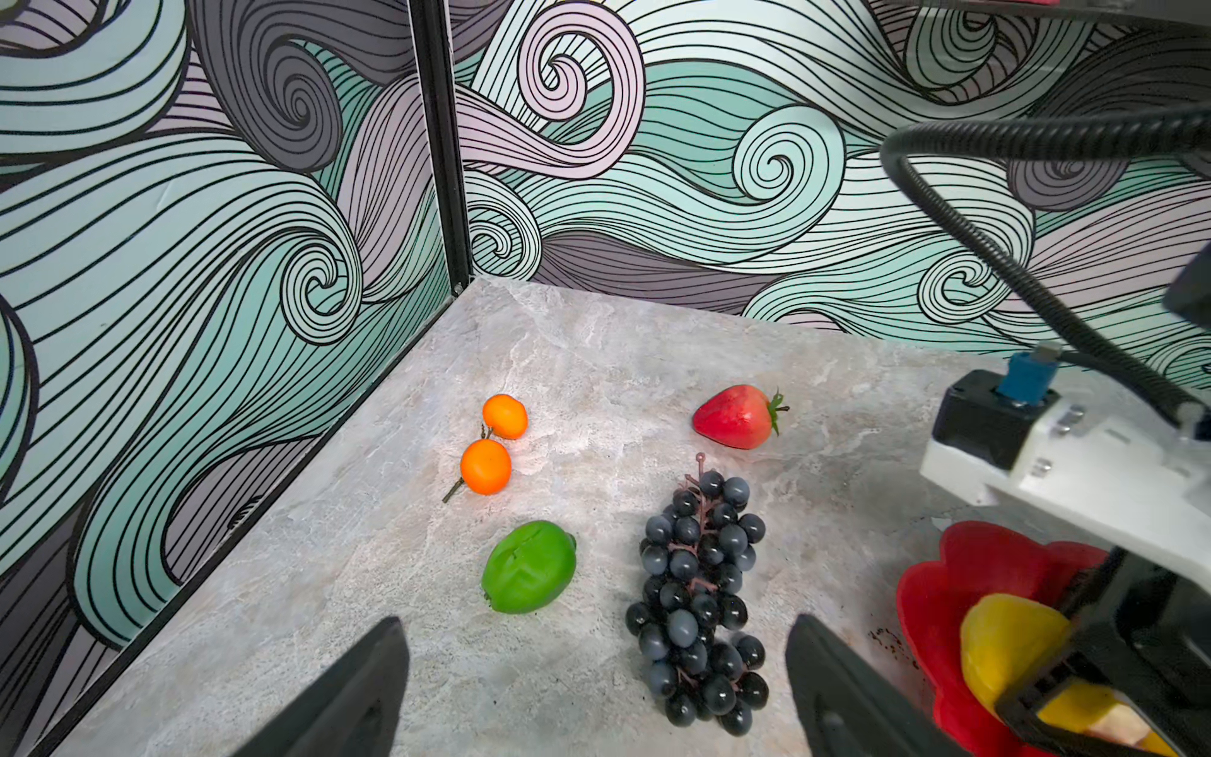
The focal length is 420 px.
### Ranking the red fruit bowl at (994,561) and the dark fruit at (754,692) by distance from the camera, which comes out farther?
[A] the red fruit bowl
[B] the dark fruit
[A] the red fruit bowl

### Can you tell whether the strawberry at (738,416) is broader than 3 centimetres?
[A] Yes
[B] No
[A] Yes

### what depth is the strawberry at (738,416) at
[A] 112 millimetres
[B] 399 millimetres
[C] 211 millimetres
[B] 399 millimetres

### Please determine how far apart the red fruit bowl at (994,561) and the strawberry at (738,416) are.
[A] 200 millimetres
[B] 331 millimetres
[A] 200 millimetres

